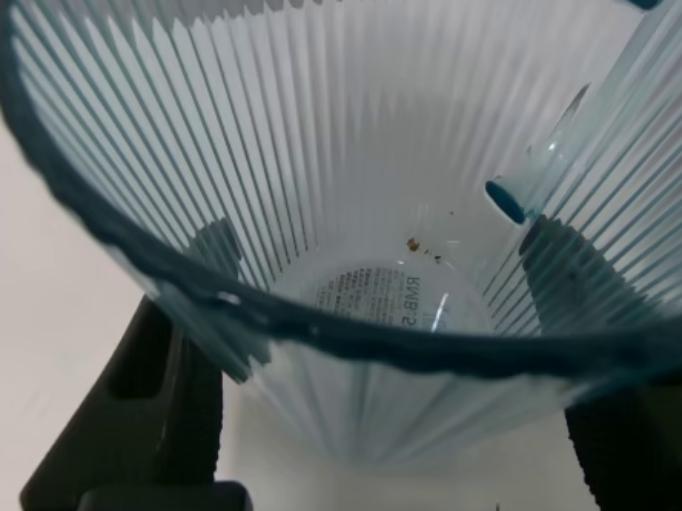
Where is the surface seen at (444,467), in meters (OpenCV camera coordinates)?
(0.030, 0.061, 0.143)

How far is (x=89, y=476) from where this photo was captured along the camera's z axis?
0.065 metres

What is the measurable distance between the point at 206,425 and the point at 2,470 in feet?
0.313

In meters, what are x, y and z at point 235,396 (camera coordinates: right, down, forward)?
(-0.032, 0.042, 0.148)

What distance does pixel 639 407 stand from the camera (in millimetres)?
76

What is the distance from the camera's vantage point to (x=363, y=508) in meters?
0.138

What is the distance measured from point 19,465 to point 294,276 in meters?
0.095

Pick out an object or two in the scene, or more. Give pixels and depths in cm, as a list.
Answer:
- cup (397, 214): 15.5 cm

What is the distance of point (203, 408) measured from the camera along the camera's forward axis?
84mm

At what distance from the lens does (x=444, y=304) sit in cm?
14.9

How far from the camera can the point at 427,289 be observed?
0.152m

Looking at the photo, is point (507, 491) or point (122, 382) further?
point (507, 491)

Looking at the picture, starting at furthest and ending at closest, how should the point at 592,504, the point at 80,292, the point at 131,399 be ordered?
the point at 80,292 → the point at 592,504 → the point at 131,399

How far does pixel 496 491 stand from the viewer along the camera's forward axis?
0.464 ft

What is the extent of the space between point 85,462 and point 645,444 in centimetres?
8.1

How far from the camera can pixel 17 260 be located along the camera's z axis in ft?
0.538

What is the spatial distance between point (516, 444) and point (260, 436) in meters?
0.076
